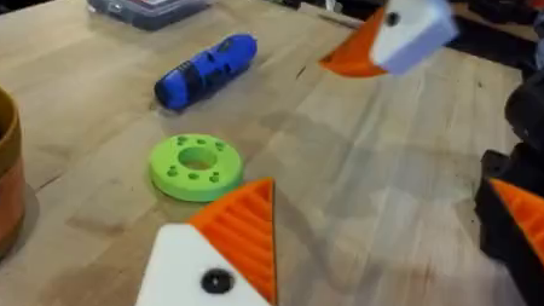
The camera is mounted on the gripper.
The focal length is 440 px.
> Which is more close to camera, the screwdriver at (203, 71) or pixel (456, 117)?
The screwdriver at (203, 71).
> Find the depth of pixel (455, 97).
71.6 cm.
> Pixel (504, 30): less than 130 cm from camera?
No.
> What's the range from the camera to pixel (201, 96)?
54.9 cm.
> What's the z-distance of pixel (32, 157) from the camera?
41.7 cm.
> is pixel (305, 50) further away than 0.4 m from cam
Yes.
